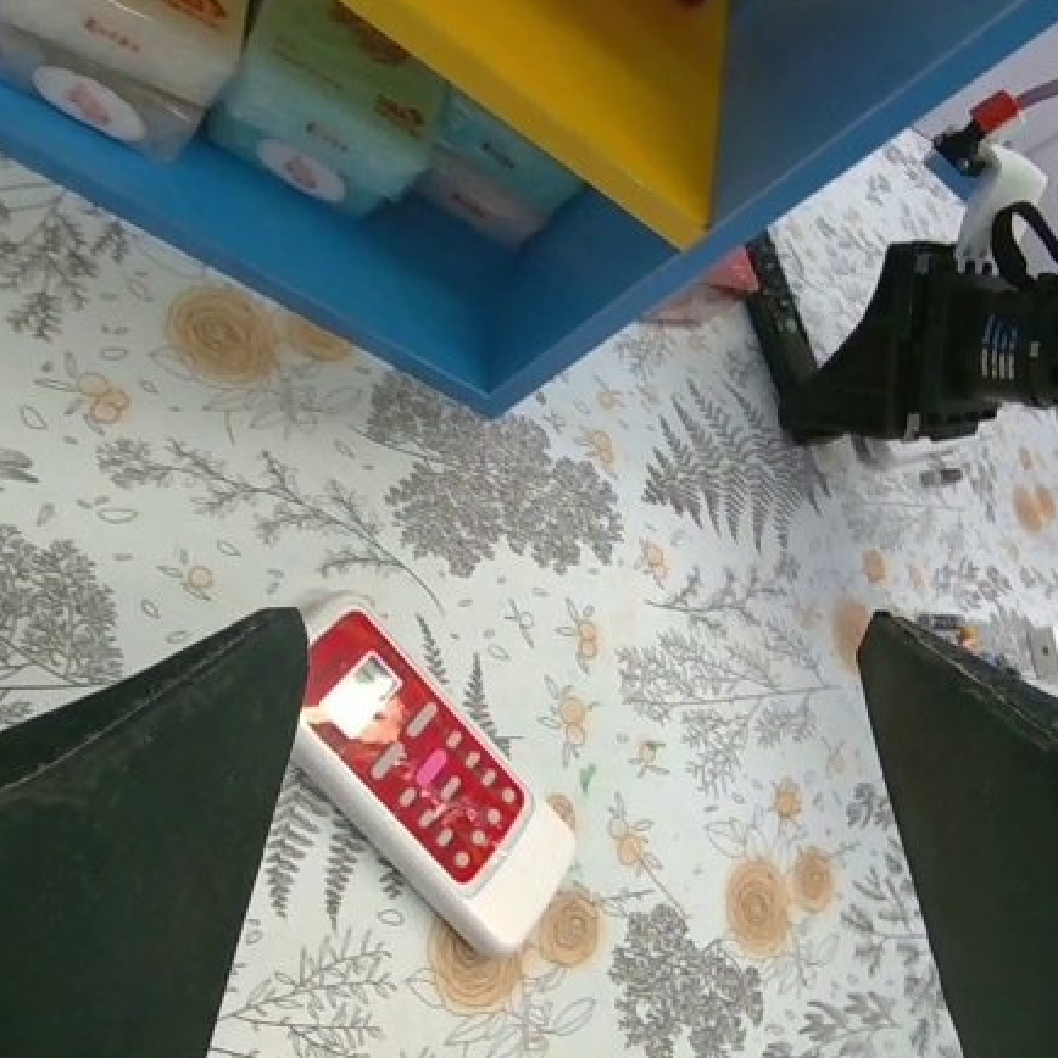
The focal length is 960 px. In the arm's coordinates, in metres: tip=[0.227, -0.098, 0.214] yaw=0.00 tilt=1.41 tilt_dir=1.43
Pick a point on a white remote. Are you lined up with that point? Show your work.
White remote: at (420, 778)
Going straight down, the gripper lands at: (162, 808)
Gap right in the image: about 0.076 m
Gap up in the image: about 0.016 m
Image right, in the arm's axes = (cos(yaw), sin(yaw)) = (cos(0.00), sin(0.00)) = (1.000, 0.000)
Image up, in the arm's axes = (-sin(yaw), cos(yaw)) = (0.000, 1.000)
Move = gap right * image right + gap up * image up = 0.076 * (1.000, 0.000) + 0.016 * (0.000, 1.000) = (0.076, 0.016) m
Goal = tip + move = (0.227, -0.098) + (0.076, 0.016) = (0.303, -0.082) m
Distance to move = sqrt(0.076^2 + 0.016^2) = 0.078 m
Lined up (within 0.02 m)? 0.078 >= 0.02, so no
